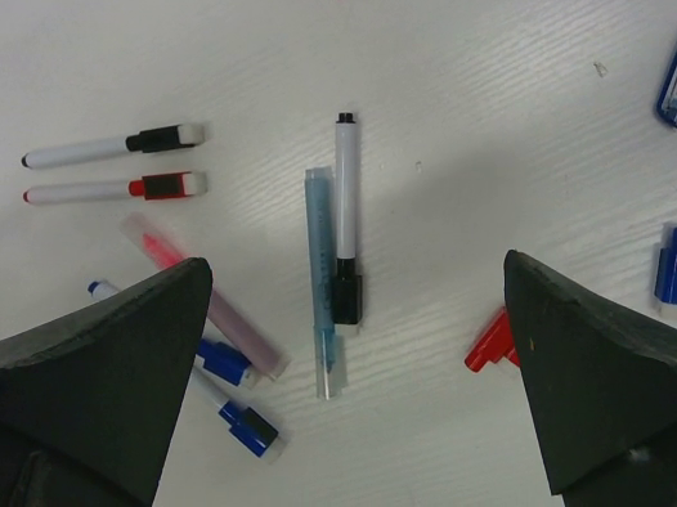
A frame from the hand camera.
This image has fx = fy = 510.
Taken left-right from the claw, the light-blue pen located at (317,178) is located 2 cm left.
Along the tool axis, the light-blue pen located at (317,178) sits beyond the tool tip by 9 cm.
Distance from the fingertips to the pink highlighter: 14 cm.
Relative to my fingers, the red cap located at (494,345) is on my right.
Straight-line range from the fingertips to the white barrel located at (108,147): 19 cm.
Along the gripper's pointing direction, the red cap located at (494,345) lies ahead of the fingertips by 2 cm.
